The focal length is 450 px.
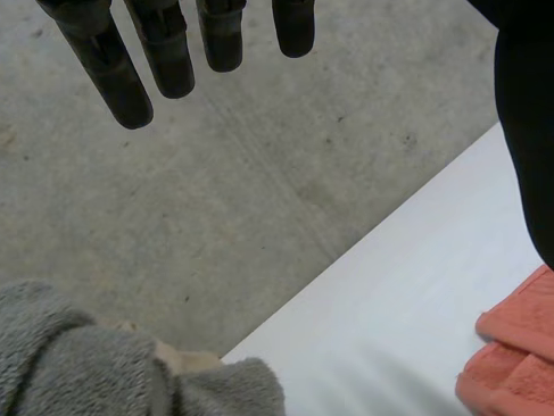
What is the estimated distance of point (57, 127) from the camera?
1.983 feet

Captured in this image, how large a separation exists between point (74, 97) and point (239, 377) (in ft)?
1.571

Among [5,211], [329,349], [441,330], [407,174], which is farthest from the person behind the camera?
[407,174]

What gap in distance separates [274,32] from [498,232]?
0.430 metres

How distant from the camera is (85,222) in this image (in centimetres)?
61.3

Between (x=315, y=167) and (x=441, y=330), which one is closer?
(x=441, y=330)

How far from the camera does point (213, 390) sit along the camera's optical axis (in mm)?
272

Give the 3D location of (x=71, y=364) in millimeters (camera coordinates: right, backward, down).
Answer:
(-101, -223, 77)

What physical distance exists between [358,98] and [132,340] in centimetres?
55.3

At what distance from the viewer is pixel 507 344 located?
0.918 feet

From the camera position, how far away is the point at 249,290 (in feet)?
2.170

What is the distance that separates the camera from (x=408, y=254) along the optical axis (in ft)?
1.721

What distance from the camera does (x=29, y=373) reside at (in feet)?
0.719

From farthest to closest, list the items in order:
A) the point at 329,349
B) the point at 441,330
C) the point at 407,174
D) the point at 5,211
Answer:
the point at 407,174
the point at 5,211
the point at 329,349
the point at 441,330

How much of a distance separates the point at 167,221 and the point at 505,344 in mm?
472

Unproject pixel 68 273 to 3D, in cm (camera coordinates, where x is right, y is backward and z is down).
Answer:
(-27.6, -61.0, 8.8)

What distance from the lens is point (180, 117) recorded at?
63.8 centimetres

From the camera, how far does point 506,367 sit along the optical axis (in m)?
0.266

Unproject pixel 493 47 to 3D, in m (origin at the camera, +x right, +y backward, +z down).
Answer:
(0.370, -0.747, -0.276)

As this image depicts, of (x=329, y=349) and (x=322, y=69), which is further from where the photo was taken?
(x=322, y=69)

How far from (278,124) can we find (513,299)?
0.438m

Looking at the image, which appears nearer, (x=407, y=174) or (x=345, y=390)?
(x=345, y=390)

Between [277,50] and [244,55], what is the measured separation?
50 mm
